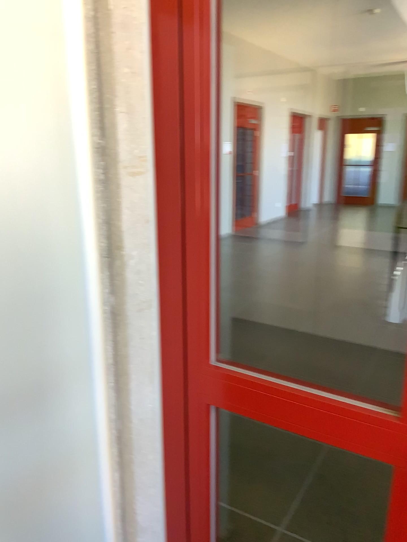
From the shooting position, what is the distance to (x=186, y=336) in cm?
104

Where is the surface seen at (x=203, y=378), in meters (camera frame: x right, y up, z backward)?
(0.00, -0.26, -1.03)

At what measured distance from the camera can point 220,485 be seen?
2.18m

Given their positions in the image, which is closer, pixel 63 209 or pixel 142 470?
pixel 63 209

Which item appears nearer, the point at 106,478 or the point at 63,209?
the point at 63,209

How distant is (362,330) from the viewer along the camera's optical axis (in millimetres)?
3990

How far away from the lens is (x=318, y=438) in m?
0.94

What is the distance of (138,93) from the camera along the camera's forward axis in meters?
0.91

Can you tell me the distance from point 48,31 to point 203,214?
1.50 ft

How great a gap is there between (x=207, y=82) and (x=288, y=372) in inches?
111

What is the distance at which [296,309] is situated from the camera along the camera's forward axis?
15.1 ft

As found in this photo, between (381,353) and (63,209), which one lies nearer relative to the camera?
(63,209)

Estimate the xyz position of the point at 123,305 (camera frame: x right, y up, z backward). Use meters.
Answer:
(-0.18, -0.09, -1.02)

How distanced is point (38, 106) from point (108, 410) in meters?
0.70

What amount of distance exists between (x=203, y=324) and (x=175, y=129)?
423 millimetres

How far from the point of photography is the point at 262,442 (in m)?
2.49

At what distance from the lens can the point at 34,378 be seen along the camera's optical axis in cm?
96

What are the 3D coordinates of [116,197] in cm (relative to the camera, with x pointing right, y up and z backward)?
(-18, 15, -97)

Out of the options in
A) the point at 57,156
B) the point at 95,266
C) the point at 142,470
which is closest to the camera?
the point at 57,156

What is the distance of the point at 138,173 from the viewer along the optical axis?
3.11 ft

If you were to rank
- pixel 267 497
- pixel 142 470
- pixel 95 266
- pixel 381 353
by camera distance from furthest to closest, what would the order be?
1. pixel 381 353
2. pixel 267 497
3. pixel 142 470
4. pixel 95 266

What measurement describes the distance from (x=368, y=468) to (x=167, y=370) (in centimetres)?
172

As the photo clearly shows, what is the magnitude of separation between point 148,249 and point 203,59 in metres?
0.40
